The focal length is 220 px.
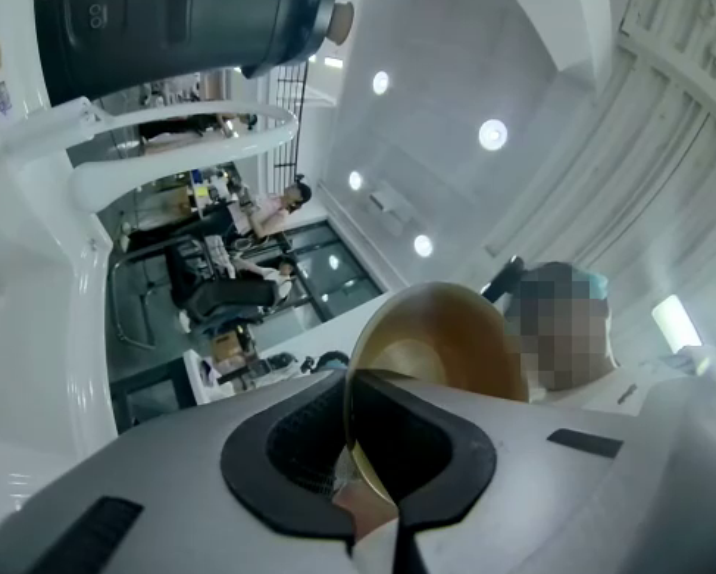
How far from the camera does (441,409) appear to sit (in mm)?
71

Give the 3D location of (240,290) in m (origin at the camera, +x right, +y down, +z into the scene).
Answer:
(-0.718, 0.034, 1.270)

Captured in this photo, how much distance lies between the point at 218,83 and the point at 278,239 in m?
3.874

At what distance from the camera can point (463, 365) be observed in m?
0.151

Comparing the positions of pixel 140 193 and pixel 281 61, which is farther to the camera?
pixel 140 193

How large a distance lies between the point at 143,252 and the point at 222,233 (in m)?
0.654

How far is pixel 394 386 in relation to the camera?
0.298 ft

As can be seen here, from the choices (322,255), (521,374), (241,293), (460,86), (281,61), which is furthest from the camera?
(322,255)

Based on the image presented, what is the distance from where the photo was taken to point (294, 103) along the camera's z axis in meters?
3.978

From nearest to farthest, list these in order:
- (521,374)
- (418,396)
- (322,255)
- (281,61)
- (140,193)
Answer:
(418,396), (521,374), (281,61), (140,193), (322,255)

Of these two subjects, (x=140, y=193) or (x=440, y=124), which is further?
(x=440, y=124)

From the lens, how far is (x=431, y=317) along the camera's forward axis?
0.144 meters

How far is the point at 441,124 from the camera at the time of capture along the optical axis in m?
3.016

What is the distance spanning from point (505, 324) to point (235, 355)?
397.5cm

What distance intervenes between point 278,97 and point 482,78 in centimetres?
406.7

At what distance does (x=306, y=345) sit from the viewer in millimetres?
4142

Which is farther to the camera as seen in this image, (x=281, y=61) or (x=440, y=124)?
(x=440, y=124)

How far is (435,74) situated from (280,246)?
198.45 inches

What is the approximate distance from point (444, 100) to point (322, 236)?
4391 mm

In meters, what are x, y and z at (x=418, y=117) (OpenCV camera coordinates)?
(1.114, -2.977, 3.250)

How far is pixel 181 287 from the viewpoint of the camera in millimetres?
1031

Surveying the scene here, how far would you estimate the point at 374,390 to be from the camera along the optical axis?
0.093 metres

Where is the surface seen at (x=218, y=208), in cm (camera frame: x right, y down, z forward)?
(-108.7, -59.6, 148.5)
